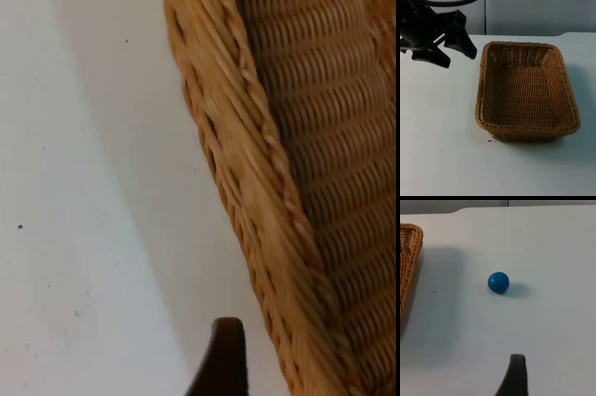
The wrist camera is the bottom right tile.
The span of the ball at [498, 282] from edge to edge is 0.043 metres.
